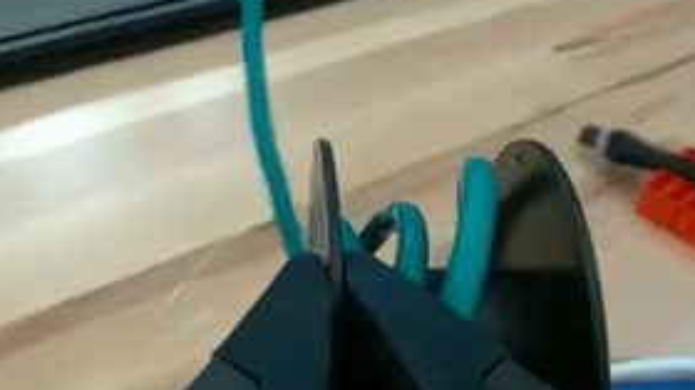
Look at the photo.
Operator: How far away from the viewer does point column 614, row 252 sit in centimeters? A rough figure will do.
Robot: ~34 cm
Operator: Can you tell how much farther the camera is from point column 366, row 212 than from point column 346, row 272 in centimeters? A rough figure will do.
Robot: ~24 cm
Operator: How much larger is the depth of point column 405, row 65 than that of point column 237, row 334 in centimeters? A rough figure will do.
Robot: ~35 cm
